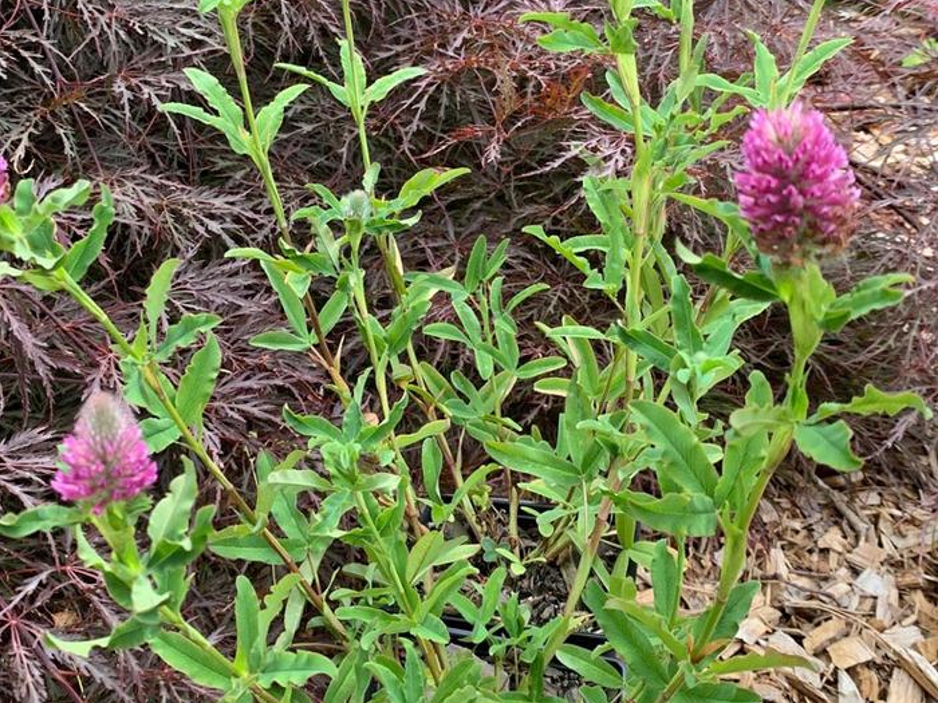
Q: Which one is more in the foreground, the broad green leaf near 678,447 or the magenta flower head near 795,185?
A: the magenta flower head
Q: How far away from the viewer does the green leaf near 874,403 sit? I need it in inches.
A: 22.6 in
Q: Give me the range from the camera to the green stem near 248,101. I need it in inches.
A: 29.7 in
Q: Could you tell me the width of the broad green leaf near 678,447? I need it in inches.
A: 0.6 in
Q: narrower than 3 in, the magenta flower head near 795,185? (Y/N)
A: Y
